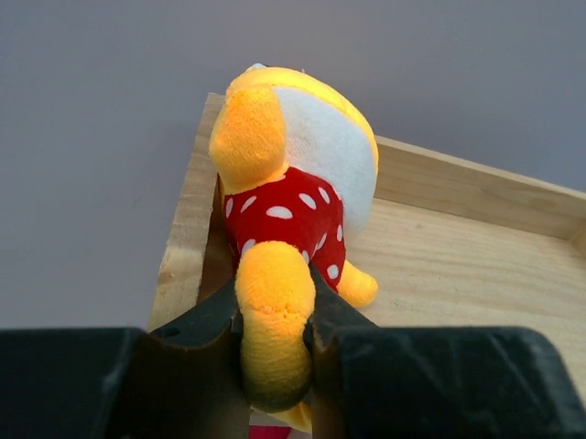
What distance is the surface at (167,195) from the camera at in m?
Answer: 0.331
Tell me the distance from the camera to the surface at (430,178). (Unit: m)
Answer: 0.305
How far back from the lens is the surface at (113,231) in m?
Answer: 0.345
What's the depth of the surface at (401,13) in this frame in m?
Answer: 0.272
Which object has the greater depth, the surface at (36,32) or the surface at (565,207)?
Answer: surface at (565,207)
At what distance from the camera does the surface at (2,315) appear in m?
Answer: 0.389
